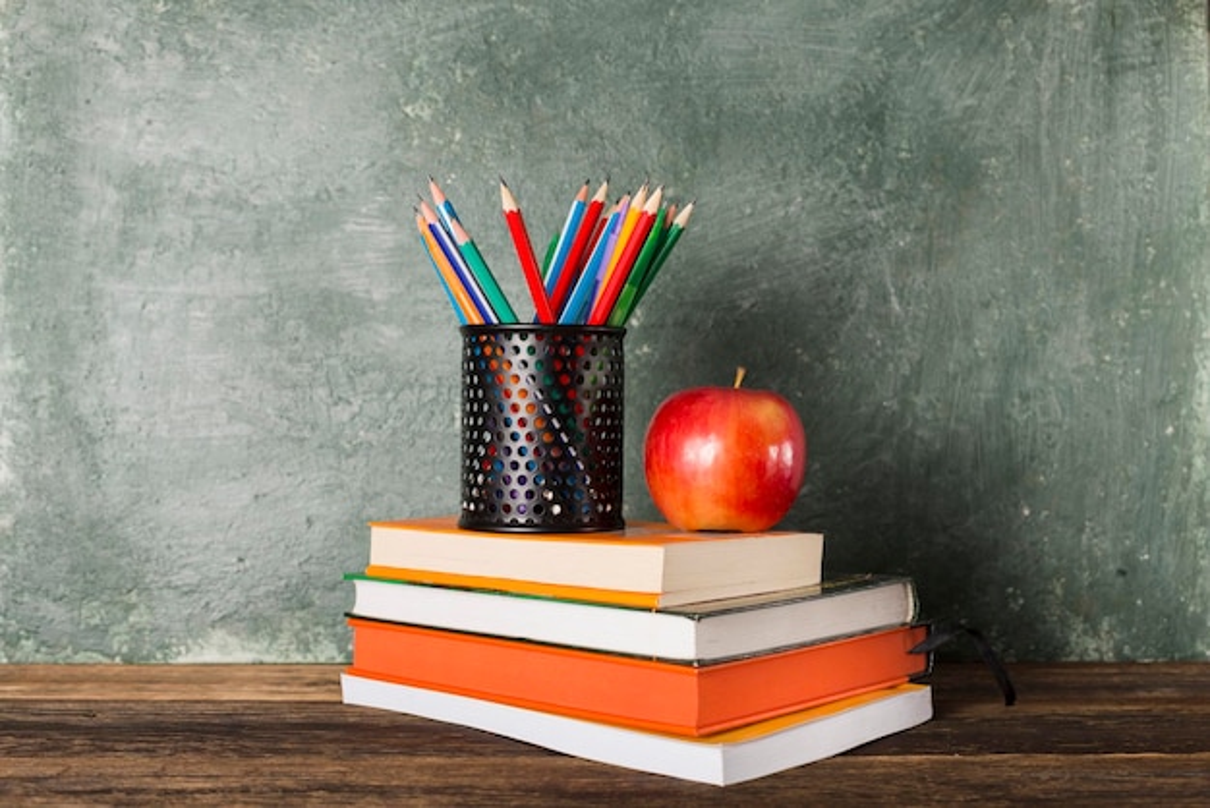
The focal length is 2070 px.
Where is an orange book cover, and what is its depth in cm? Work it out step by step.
Location: (638, 675)
Endpoints: (354, 669), (917, 675)
Size in pixels = sqrt((917 - 354)^2 + (675 - 669)^2) = 563 px
Real size ≈ 26.0 cm
Distance from the camera = focal length * real size / size in pixels = 2070 * 26.0 / 563 = 95.6 cm
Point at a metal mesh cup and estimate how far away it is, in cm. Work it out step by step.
Location: (542, 428)
Endpoints: (540, 325), (542, 530)
Size in pixels = sqrt((542 - 540)^2 + (530 - 325)^2) = 205 px
Real size ≈ 10.1 cm
Distance from the camera = focal length * real size / size in pixels = 2070 * 10.1 / 205 = 102.0 cm
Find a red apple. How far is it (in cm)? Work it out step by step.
Location: (725, 459)
Endpoints: (644, 464), (805, 451)
Size in pixels = sqrt((805 - 644)^2 + (464 - 451)^2) = 162 px
Real size ≈ 7.8 cm
Distance from the camera = focal length * real size / size in pixels = 2070 * 7.8 / 162 = 99.7 cm
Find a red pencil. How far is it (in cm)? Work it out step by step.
Location: (526, 256)
Endpoints: (501, 180), (549, 323)
Size in pixels = sqrt((549 - 501)^2 + (323 - 180)^2) = 151 px
Real size ≈ 7.4 cm
Distance from the camera = focal length * real size / size in pixels = 2070 * 7.4 / 151 = 101.4 cm
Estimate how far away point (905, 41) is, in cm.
120.2
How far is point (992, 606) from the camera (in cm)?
119.8
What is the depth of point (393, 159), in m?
1.20
